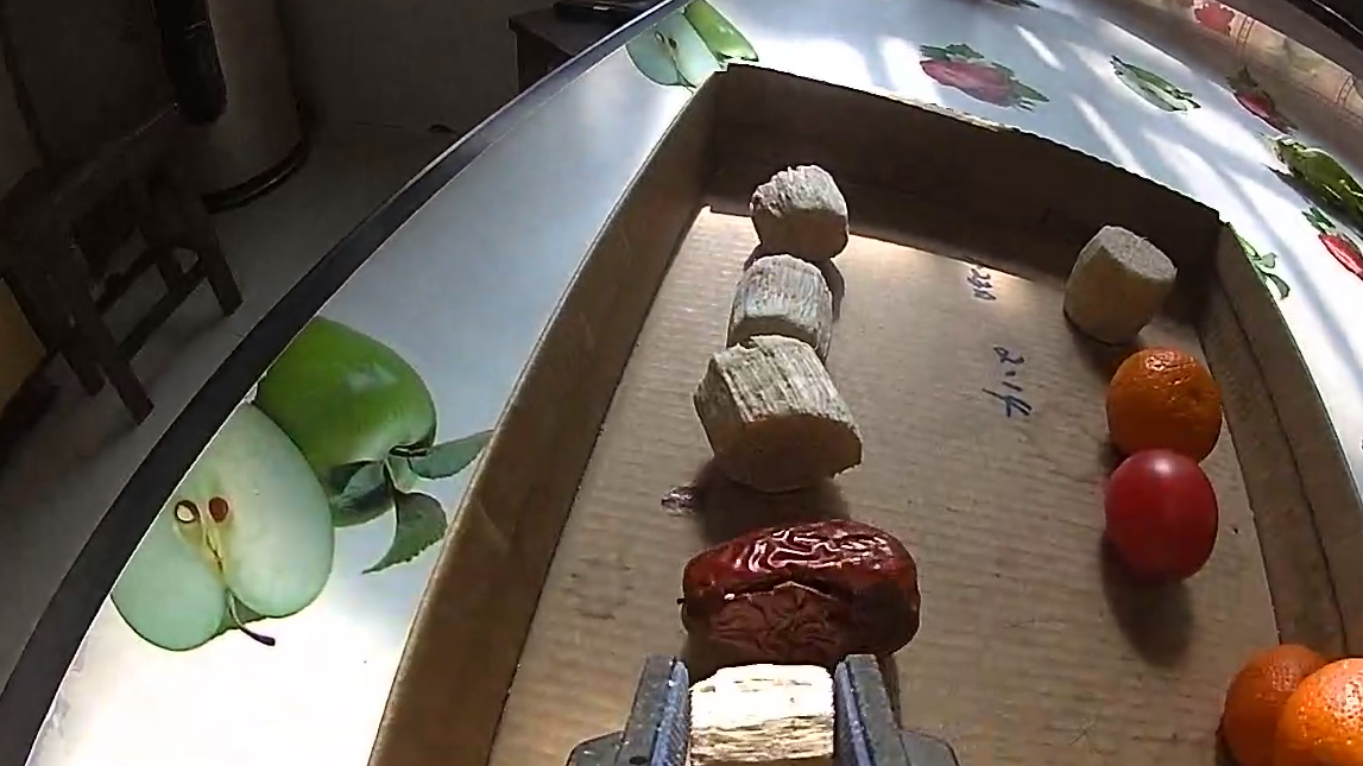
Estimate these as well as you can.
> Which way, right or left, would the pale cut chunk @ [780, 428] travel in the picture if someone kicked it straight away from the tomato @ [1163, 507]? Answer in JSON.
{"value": "left"}
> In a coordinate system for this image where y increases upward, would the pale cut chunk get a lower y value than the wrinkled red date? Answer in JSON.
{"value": "no"}
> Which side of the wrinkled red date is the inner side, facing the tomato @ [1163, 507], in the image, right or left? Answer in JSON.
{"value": "right"}
